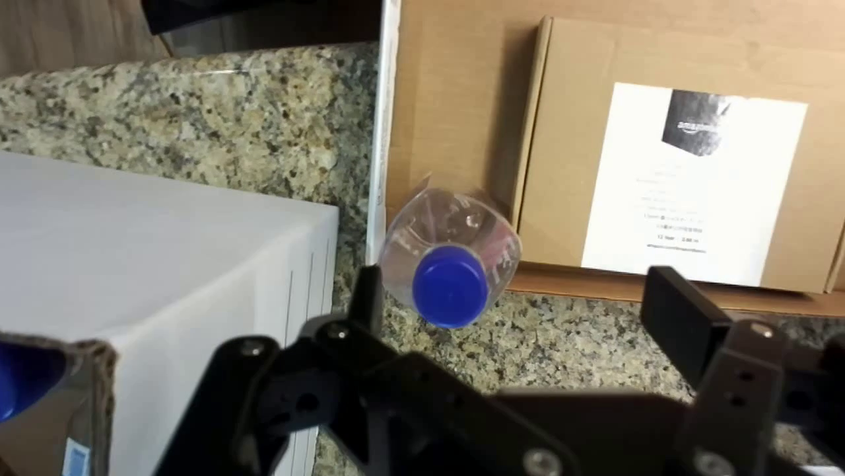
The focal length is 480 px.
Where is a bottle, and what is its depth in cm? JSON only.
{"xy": [451, 283], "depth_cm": 18.9}
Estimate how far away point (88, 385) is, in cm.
12.0
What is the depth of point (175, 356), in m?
0.145
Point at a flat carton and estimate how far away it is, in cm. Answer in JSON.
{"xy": [693, 192], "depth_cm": 33.1}
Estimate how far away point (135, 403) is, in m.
0.128
